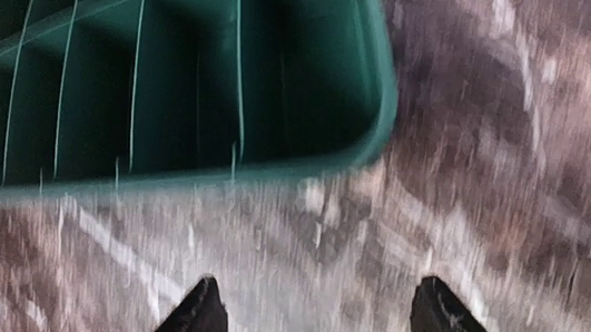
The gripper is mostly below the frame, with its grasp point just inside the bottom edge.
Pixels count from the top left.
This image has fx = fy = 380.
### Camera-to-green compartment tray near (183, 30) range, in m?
0.232 metres.

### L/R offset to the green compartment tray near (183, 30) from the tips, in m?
Left by 0.088 metres.

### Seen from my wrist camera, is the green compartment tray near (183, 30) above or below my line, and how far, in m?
Up by 0.042 metres.

